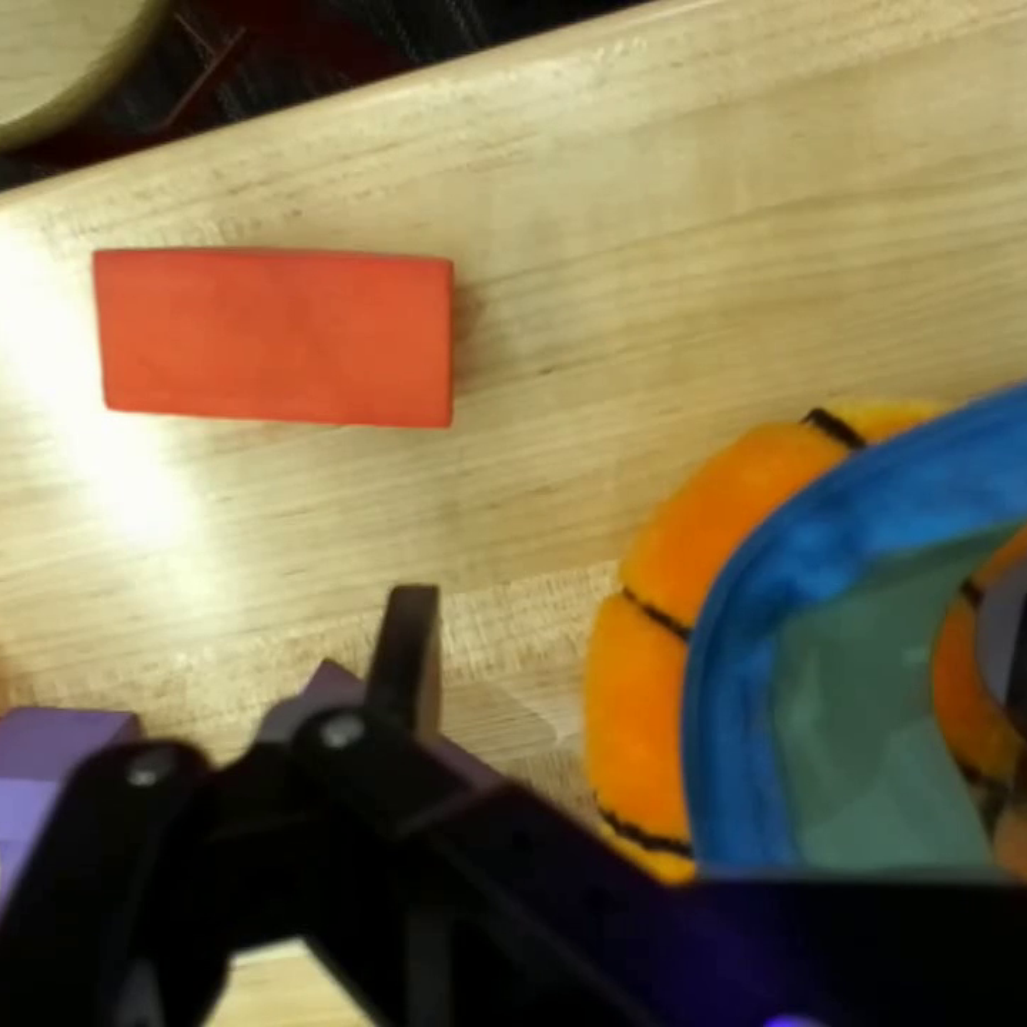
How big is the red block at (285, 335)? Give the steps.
Actual size ≈ 7.8 cm
Opposite edges: (100, 328), (451, 342)
Size in pixels = √((451 − 100)² + (342 − 328)²) = 351 px
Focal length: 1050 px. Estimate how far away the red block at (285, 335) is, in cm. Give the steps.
Depth = focal length × actual size / size in pixels = 1050 × 7.8 / 351 = 23.3 cm
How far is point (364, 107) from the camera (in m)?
0.247
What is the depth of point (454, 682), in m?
0.292
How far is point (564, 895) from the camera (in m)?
0.083
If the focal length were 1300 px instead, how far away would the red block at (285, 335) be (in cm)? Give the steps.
Depth = focal length × actual size / size in pixels = 1300 × 7.8 / 351 = 28.9 cm
